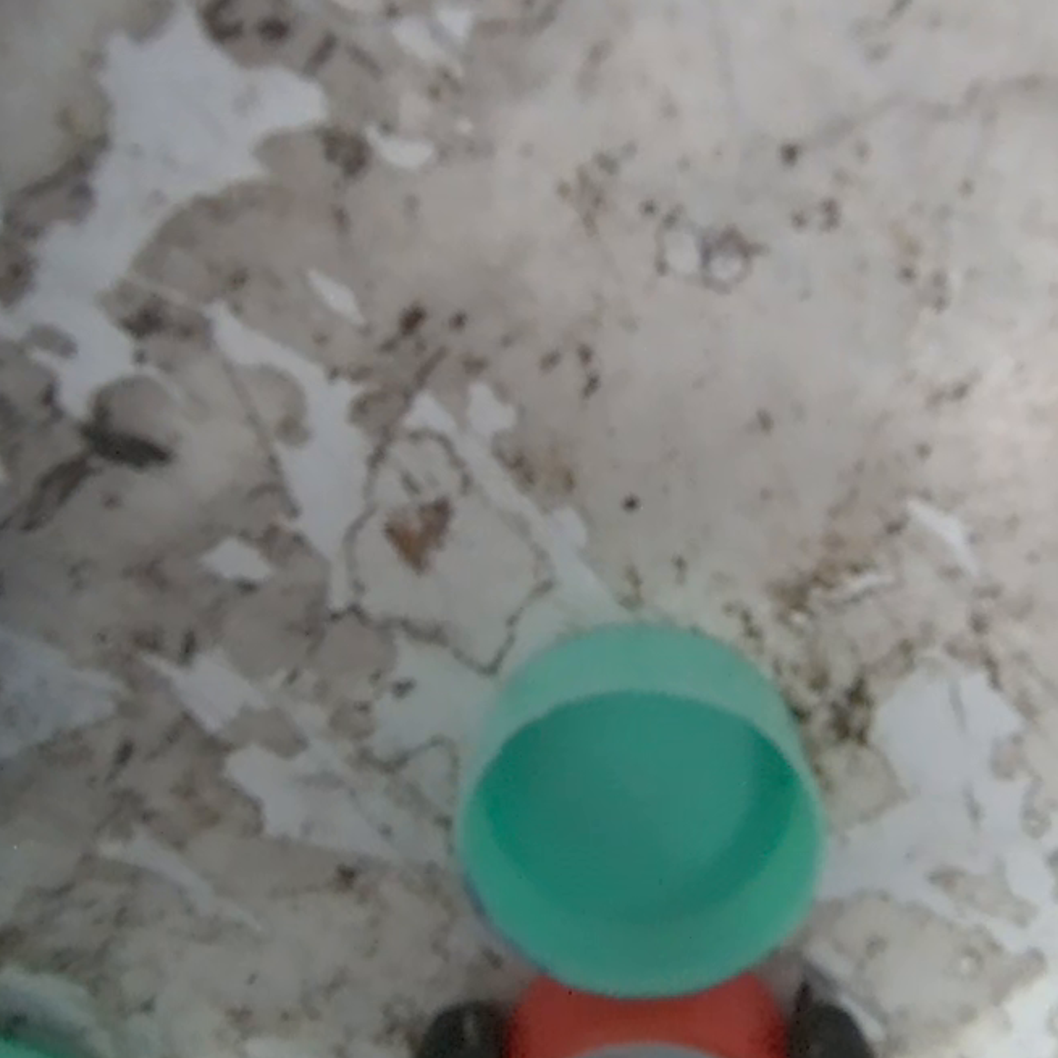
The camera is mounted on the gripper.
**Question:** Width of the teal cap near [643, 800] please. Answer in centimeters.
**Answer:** 2.7 centimeters

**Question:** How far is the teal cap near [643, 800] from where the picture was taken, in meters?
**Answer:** 0.083 meters

